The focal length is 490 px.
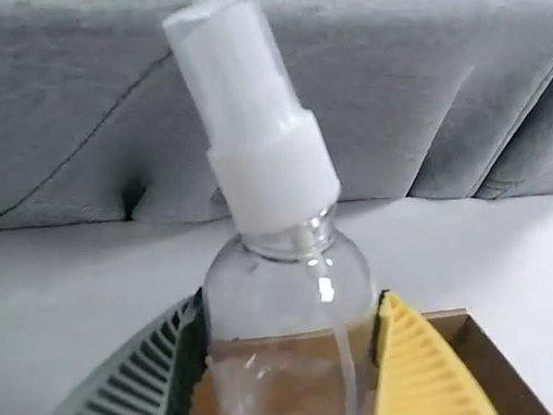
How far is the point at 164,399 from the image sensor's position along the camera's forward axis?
8.8 cm

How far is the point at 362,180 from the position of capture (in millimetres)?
359

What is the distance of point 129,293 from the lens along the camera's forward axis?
33.3cm

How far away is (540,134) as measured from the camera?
0.36 meters

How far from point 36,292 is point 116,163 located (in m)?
0.12

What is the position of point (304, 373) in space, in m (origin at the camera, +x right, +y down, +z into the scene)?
(0.007, 0.039, 0.113)

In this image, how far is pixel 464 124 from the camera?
13.29 inches

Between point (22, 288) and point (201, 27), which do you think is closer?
point (201, 27)

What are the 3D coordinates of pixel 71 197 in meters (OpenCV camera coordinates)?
(-0.127, -0.006, 0.300)

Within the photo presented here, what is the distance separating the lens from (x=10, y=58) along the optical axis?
0.675 ft

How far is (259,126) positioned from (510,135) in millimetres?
314

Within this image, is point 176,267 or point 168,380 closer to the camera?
point 168,380

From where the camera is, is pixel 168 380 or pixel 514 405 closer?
pixel 168 380

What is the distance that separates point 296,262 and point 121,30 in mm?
151

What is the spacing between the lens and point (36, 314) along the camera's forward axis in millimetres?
313

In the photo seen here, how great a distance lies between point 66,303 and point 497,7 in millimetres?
311

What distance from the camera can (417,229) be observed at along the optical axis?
1.294 ft

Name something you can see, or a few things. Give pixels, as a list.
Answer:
- clear bottle (284, 288)
